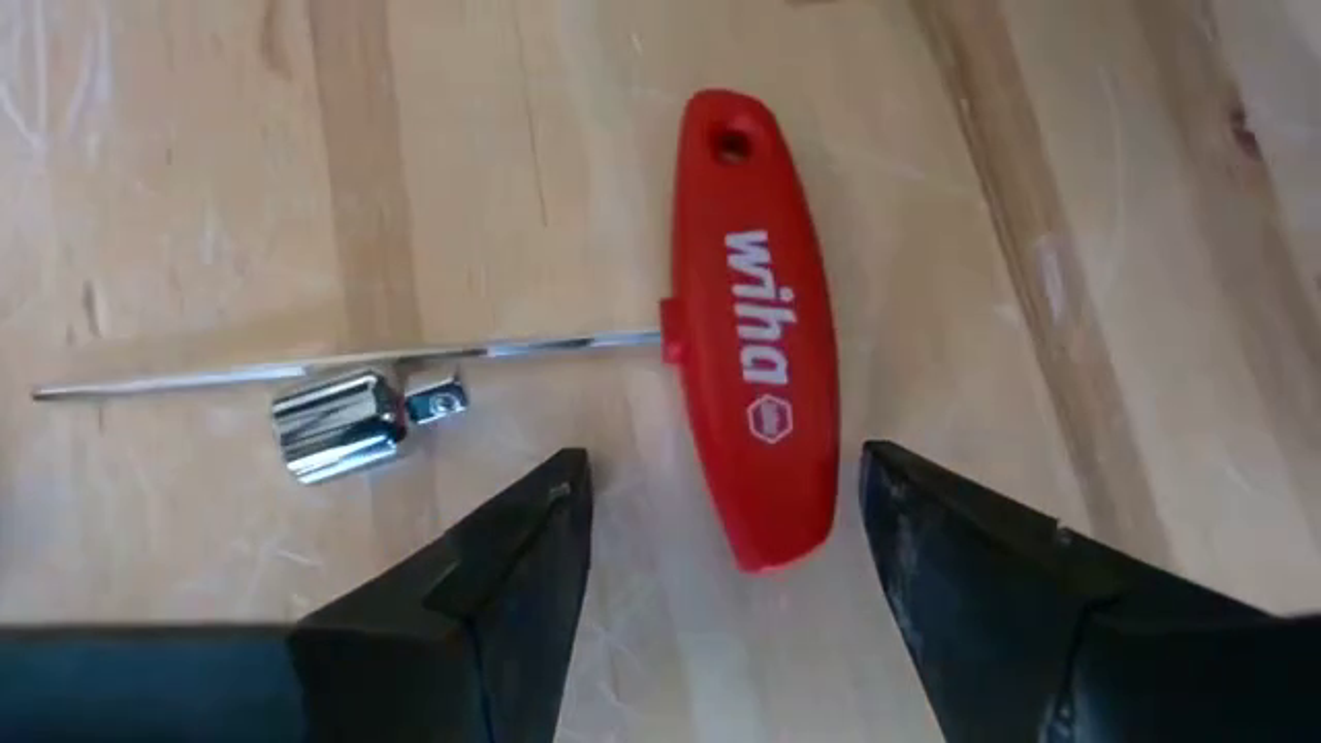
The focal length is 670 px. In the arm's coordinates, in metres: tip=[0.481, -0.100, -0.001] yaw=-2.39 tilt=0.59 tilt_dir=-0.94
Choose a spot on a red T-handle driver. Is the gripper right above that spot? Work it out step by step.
Red T-handle driver: at (758, 329)
Going straight down, the gripper lands at: (721, 482)
Offset right in the picture ≈ 0.003 m
Offset up in the picture ≈ 0.021 m
Picture right, in the arm's axes = (cos(yaw), sin(yaw)) = (cos(-2.39), sin(-2.39)) = (-0.731, -0.683)
Picture up, in the arm's axes = (-sin(yaw), cos(yaw)) = (0.683, -0.731)
Move = offset right * picture right + offset up * picture up = 0.003 * (-0.731, -0.683) + 0.021 * (0.683, -0.731) = (0.012, -0.017) m
Target = tip + move = (0.481, -0.100) + (0.012, -0.017) = (0.493, -0.117) m
Distance to move = sqrt(0.012^2 + (-0.017)^2) = 0.021 m
Lined up (within 0.02 m)? 0.021 >= 0.02, so no
